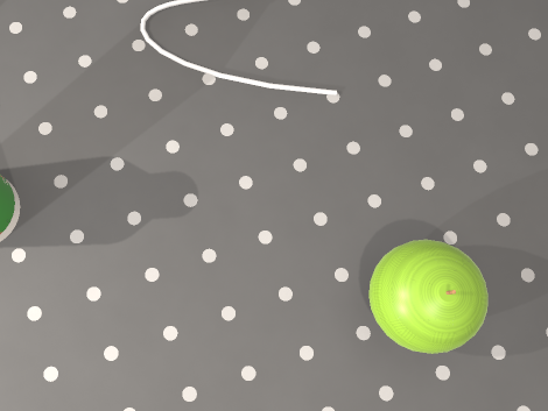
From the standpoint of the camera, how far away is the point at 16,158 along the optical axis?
0.470 meters

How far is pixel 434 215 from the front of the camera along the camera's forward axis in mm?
506

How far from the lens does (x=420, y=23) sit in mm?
538

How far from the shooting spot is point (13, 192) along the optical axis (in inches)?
17.75

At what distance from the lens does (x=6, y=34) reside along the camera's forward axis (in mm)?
489

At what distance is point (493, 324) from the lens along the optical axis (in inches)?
19.49

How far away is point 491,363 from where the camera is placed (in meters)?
0.489
